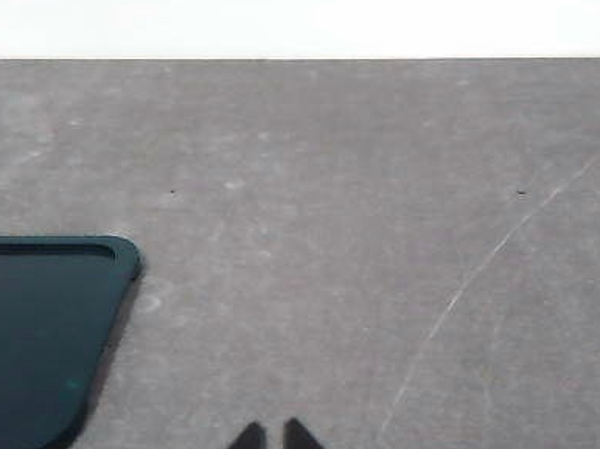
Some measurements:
Operator: Can you tell me which is farther away, the spot at (151, 106) or the spot at (583, 210)? Tell me briefly.
Robot: I think the spot at (151, 106).
Operator: What is the depth value of the spot at (261, 395)? Tell me briefly.
Robot: Depth: 293 millimeters.
Operator: Which sits closer to the camera, the spot at (294, 194) or the spot at (257, 78), in this frame? Tell me briefly.
Robot: The spot at (294, 194) is closer.
